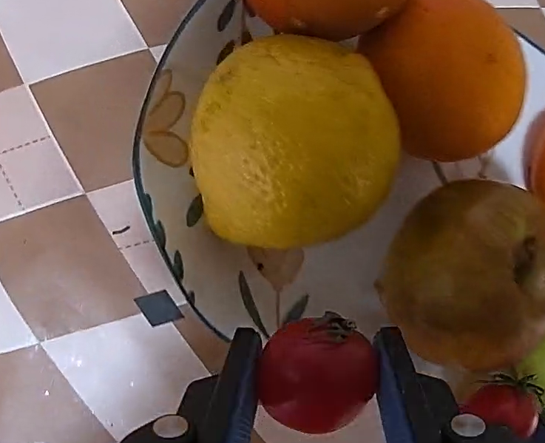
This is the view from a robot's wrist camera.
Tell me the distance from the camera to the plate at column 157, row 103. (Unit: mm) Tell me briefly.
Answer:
That's 136 mm.
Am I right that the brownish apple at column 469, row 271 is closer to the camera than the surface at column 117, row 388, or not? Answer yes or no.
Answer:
yes
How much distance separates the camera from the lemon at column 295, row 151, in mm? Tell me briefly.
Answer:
Estimated at 107 mm.
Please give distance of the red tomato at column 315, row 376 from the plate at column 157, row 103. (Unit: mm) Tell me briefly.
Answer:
It's about 93 mm.
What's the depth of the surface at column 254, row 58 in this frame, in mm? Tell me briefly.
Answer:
109 mm.
